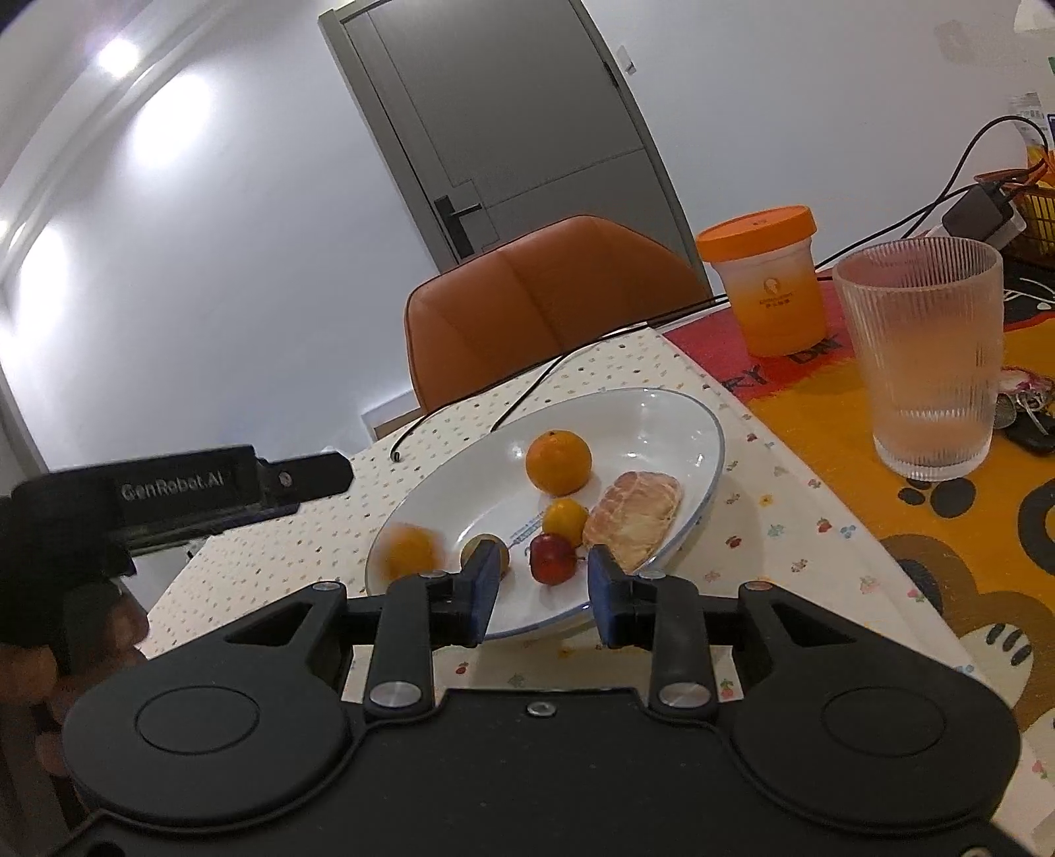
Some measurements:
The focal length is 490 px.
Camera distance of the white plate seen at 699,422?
~0.255 m

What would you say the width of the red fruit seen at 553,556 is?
~0.023 m

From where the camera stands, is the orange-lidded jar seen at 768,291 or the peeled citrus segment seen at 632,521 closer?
the peeled citrus segment

